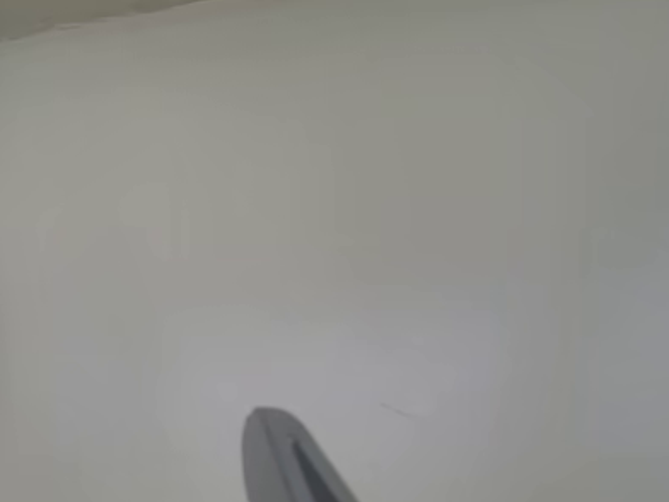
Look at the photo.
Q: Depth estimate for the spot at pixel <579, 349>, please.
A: Roughly 62.5 cm from the viewpoint.
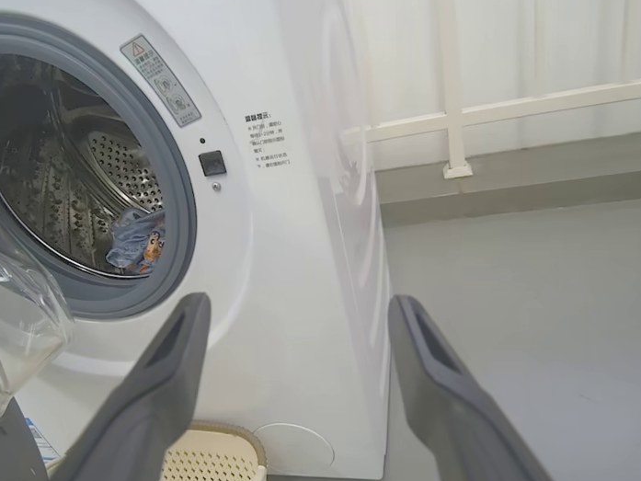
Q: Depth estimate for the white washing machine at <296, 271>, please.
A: Roughly 43.9 cm from the viewpoint.
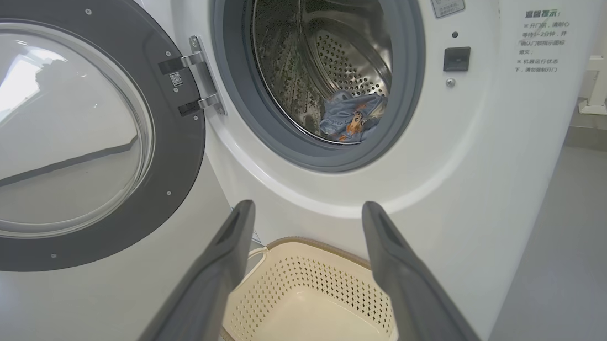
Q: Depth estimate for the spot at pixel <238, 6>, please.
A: Roughly 42.5 cm from the viewpoint.
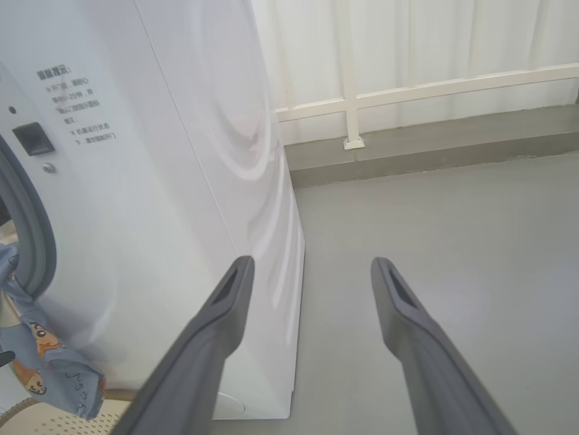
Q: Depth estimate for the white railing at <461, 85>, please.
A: Roughly 99.8 cm from the viewpoint.
